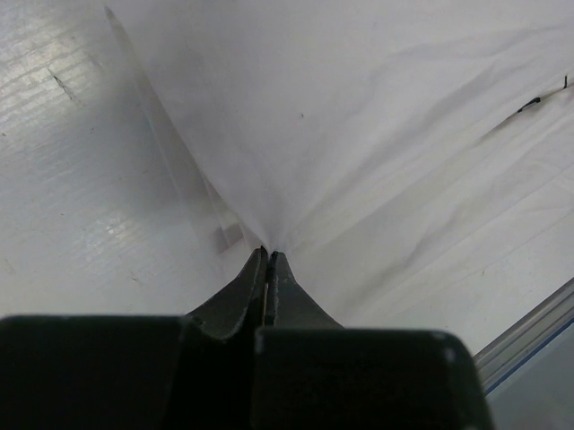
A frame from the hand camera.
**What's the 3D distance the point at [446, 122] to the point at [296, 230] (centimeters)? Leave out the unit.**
11.5

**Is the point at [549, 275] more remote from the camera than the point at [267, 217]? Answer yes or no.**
Yes

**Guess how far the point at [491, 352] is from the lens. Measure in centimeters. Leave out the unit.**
37.5

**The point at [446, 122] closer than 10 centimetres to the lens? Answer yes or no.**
No

